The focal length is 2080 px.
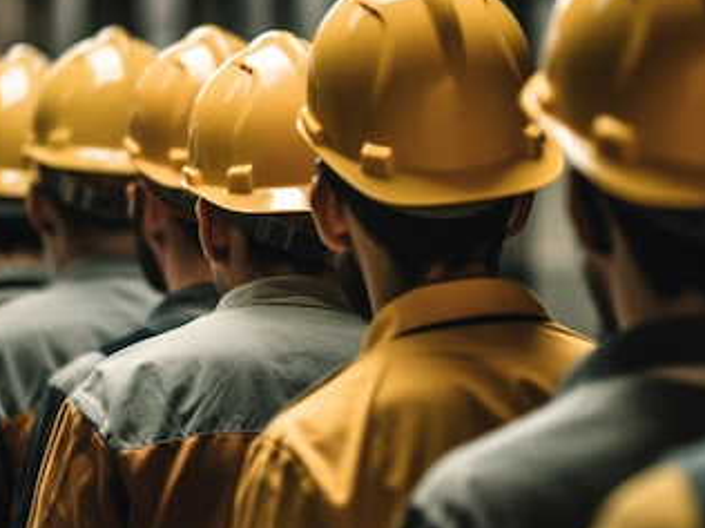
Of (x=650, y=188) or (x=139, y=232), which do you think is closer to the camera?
(x=650, y=188)

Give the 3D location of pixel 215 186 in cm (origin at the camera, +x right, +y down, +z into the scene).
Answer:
(-19, -11, 291)

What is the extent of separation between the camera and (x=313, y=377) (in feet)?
8.97

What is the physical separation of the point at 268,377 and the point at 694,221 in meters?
1.07

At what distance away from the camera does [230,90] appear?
9.66ft

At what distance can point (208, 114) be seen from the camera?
2954 mm

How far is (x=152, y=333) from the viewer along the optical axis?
3.12 m

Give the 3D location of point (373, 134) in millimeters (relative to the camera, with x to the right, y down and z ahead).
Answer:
(23, -143, 2299)

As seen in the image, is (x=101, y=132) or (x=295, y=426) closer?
(x=295, y=426)

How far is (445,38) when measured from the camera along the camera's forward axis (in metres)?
2.31

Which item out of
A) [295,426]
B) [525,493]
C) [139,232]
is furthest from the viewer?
[139,232]

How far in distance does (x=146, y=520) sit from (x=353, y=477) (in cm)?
74

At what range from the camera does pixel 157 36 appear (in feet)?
37.8

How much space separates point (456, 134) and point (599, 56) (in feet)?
1.62

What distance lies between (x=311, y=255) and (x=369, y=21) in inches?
22.2

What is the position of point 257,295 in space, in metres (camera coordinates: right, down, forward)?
(-0.13, 0.04, 2.80)

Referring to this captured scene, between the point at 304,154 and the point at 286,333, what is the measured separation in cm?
27

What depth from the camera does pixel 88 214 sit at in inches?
149

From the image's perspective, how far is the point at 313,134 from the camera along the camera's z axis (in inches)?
94.4

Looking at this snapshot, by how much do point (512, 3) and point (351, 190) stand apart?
4.81 meters

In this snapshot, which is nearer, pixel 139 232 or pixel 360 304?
pixel 360 304

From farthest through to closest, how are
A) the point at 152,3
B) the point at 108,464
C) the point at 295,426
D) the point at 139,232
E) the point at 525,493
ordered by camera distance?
1. the point at 152,3
2. the point at 139,232
3. the point at 108,464
4. the point at 295,426
5. the point at 525,493

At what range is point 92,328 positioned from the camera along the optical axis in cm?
367
